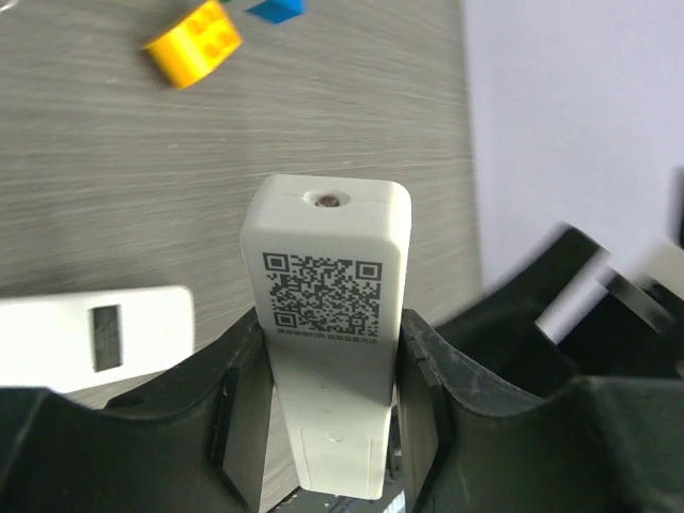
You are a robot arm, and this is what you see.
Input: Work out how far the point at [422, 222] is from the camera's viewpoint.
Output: About 0.626 metres.
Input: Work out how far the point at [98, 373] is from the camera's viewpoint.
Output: About 0.260 metres.
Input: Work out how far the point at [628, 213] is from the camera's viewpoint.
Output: About 0.684 metres.
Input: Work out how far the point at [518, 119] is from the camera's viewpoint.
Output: About 0.746 metres.
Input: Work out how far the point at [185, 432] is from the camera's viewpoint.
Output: About 0.056 metres.
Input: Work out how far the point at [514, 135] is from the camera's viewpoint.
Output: About 0.754 metres.
